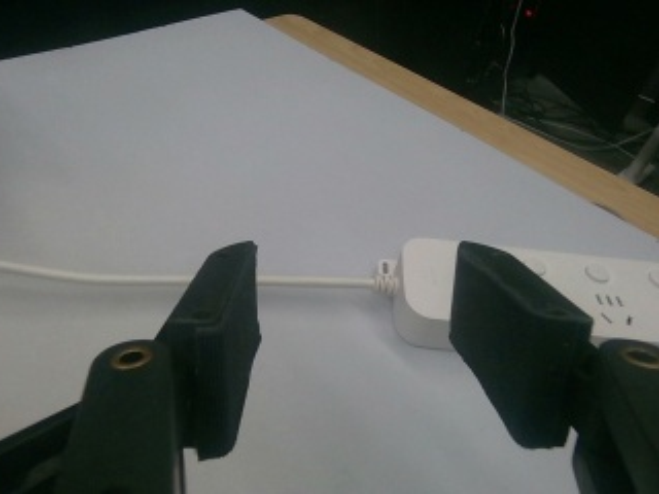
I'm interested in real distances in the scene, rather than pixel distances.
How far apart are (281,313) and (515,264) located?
8.43 inches

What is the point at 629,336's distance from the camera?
0.27 m

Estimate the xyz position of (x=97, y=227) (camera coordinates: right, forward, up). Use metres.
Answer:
(-0.172, 0.323, 0.015)

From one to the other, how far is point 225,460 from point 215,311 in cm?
18.3

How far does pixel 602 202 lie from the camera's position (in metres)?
0.44

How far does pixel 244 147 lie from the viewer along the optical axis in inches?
16.24

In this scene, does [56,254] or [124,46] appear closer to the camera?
[56,254]

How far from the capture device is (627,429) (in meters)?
0.06

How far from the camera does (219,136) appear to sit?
42.0cm

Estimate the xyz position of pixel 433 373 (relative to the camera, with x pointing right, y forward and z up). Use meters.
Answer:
(0.062, 0.272, -0.076)

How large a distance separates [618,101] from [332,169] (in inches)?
58.28

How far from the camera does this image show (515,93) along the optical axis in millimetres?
2017

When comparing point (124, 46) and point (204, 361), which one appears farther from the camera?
point (124, 46)

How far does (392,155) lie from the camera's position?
42.8cm

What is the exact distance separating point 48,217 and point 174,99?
192 mm

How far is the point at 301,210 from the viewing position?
36.0 centimetres
